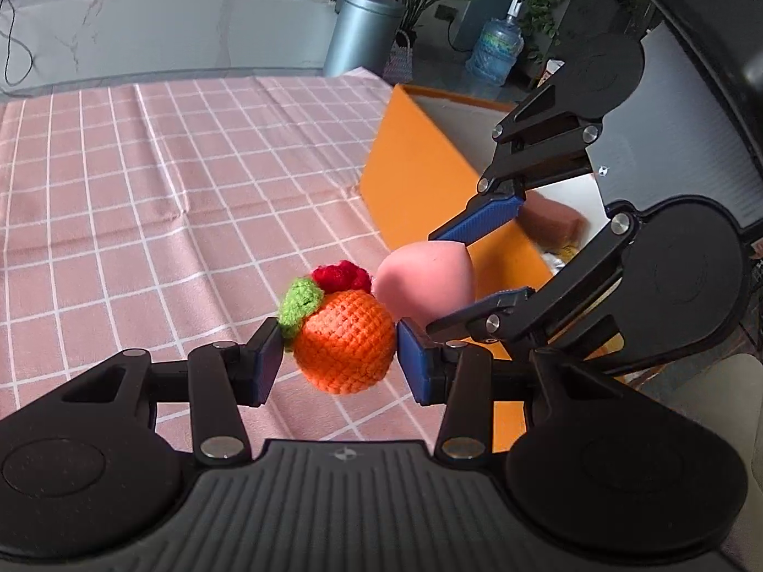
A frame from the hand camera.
Question: Is a gripper opening of 0.5 inches wide enough to fit around the orange knitted ball? (yes/no)
Answer: no

Question: Is the orange knitted ball a place that the orange box seen at 432,149 reaches by moving closer to the camera or farther from the camera?
Answer: closer

Question: Say whether the orange knitted ball appears up or down from the orange box seen at 432,149 in the image.
Answer: down

